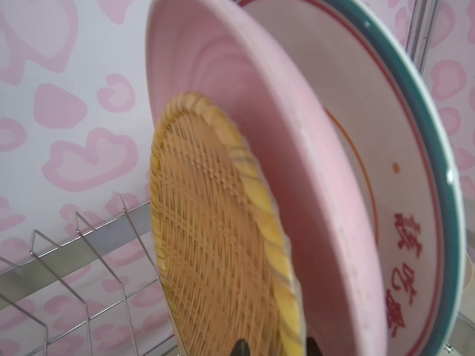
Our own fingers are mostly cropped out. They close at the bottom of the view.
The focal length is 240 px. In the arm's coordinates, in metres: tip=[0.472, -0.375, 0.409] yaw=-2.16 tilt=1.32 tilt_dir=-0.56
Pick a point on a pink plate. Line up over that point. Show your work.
Pink plate: at (313, 191)
Where the gripper would land: (271, 354)
Offset right in the image: about 0.018 m
Offset up in the image: about 0.013 m
Image right, in the arm's axes = (cos(yaw), sin(yaw)) = (cos(-2.16), sin(-2.16)) = (-0.556, -0.831)
Image up, in the arm's axes = (-sin(yaw), cos(yaw)) = (0.831, -0.556)
Move = offset right * image right + offset up * image up = 0.018 * (-0.556, -0.831) + 0.013 * (0.831, -0.556) = (0.001, -0.022) m
New position = tip + move = (0.472, -0.375) + (0.001, -0.022) = (0.473, -0.397) m
Distance to move = sqrt(0.001^2 + (-0.022)^2) = 0.022 m
Lined up already (within 0.02 m)? 0.022 >= 0.02, so no
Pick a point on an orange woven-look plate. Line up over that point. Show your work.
Orange woven-look plate: at (230, 285)
Where the gripper would land: (271, 354)
Offset right in the image: about -0.029 m
Offset up in the image: about 0.050 m
Image right, in the arm's axes = (cos(yaw), sin(yaw)) = (cos(-2.16), sin(-2.16)) = (-0.556, -0.831)
Image up, in the arm's axes = (-sin(yaw), cos(yaw)) = (0.831, -0.556)
Move = offset right * image right + offset up * image up = -0.029 * (-0.556, -0.831) + 0.050 * (0.831, -0.556) = (0.058, -0.004) m
New position = tip + move = (0.472, -0.375) + (0.058, -0.004) = (0.530, -0.379) m
Distance to move = sqrt(0.058^2 + (-0.004)^2) = 0.058 m
Lined up already (within 0.02 m)? 0.058 >= 0.02, so no
